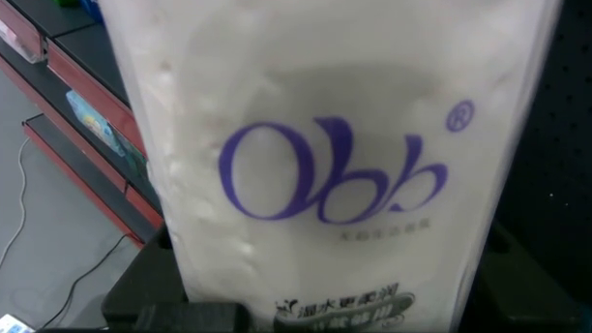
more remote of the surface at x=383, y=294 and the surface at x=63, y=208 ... the surface at x=63, y=208
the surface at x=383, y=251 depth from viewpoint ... 6 centimeters
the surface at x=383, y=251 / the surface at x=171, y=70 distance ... 5 centimeters
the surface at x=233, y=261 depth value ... 6 centimeters
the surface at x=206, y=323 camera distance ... 6 centimeters
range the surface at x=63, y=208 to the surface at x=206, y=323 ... 149 centimeters
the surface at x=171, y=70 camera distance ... 5 centimeters
